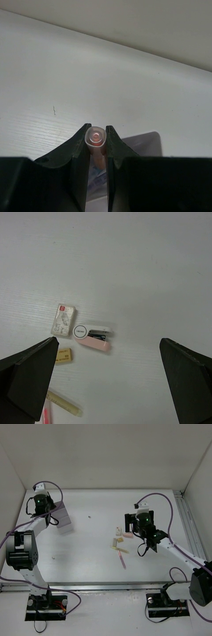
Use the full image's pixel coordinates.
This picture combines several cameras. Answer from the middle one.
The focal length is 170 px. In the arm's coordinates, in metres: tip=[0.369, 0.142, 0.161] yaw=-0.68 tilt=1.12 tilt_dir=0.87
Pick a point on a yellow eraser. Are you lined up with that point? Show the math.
Yellow eraser: pixel (63, 356)
Where the gripper would land, going straight down: (105, 352)
Offset right in the picture ~ -0.070 m
Offset up in the picture ~ -0.006 m
Picture right, in the arm's axes = (cos(yaw), sin(yaw)) = (cos(-0.68), sin(-0.68)) = (0.778, -0.629)
Picture up, in the arm's axes = (-sin(yaw), cos(yaw)) = (0.629, 0.778)
Move = offset right * picture right + offset up * picture up = -0.070 * (0.778, -0.629) + (-0.006) * (0.629, 0.778) = (-0.058, 0.039) m
Target = tip + move = (0.369, 0.142) + (-0.058, 0.039) = (0.311, 0.181) m
Length of the move = sqrt((-0.058)**2 + 0.039**2) = 0.070 m
Lined up (within 0.02 m)? 0.070 >= 0.02, so no
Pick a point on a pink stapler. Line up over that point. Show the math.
Pink stapler: pixel (92, 337)
Where the gripper would land, going straight down: (105, 352)
Offset right in the picture ~ -0.021 m
Offset up in the picture ~ 0.024 m
Picture right, in the arm's axes = (cos(yaw), sin(yaw)) = (cos(-0.68), sin(-0.68)) = (0.778, -0.629)
Picture up, in the arm's axes = (-sin(yaw), cos(yaw)) = (0.629, 0.778)
Move = offset right * picture right + offset up * picture up = -0.021 * (0.778, -0.629) + 0.024 * (0.629, 0.778) = (-0.001, 0.032) m
Target = tip + move = (0.369, 0.142) + (-0.001, 0.032) = (0.368, 0.174) m
Length of the move = sqrt((-0.001)**2 + 0.032**2) = 0.032 m
Lined up before moving (within 0.02 m)? 0.032 >= 0.02, so no
